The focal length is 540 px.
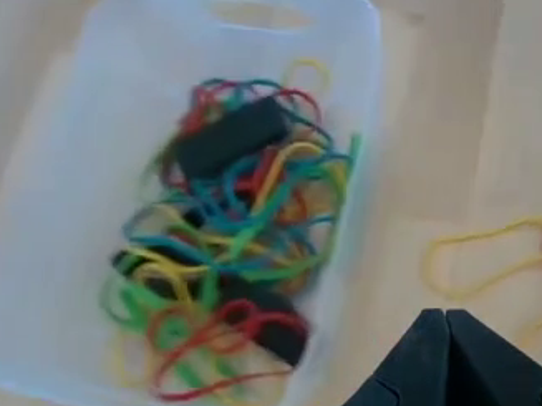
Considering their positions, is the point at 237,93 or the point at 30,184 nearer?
the point at 237,93

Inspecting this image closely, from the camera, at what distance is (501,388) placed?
0.07 metres

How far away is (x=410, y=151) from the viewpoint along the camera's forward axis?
0.29m

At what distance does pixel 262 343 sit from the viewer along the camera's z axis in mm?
255

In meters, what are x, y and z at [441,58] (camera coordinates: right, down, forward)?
(0.101, -0.085, 0.310)

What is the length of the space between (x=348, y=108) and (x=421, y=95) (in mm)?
43

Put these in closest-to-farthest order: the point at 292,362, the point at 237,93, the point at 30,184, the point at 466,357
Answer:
the point at 466,357 → the point at 292,362 → the point at 237,93 → the point at 30,184

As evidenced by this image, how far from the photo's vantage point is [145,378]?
0.960 feet

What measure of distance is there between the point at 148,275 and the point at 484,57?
0.22m

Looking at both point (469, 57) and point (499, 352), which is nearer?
point (499, 352)

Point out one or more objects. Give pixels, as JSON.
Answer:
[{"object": "loose yellow band", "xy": [493, 256]}]

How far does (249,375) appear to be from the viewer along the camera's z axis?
0.903 ft

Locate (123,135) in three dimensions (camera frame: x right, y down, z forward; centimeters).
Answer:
(-8.7, -4.0, 35.4)

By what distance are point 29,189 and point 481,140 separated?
0.27 meters

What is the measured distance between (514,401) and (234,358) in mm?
230

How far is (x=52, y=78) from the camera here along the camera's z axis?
38.6 centimetres

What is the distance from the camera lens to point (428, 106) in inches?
11.86

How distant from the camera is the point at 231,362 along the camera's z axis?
280 mm
